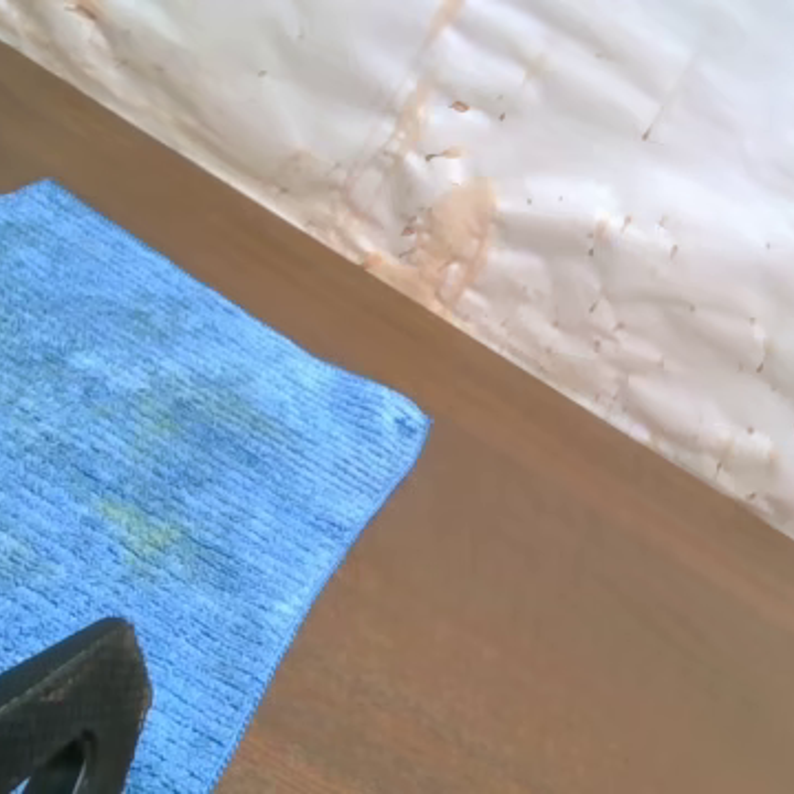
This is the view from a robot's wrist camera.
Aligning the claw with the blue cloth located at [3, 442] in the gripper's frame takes 20.8 centimetres to the left and 7.4 centimetres down.
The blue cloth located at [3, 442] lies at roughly 29.7 centimetres from the camera.
